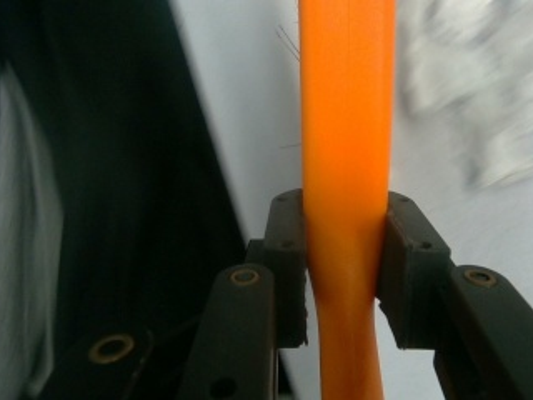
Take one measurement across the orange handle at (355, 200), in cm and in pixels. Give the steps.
True size ≈ 2.0 cm
Edges: (303, 200), (385, 200)
Apparent size = 385 - 303 = 82 px
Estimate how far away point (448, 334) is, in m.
0.074
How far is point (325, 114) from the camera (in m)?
0.083
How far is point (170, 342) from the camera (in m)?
0.066
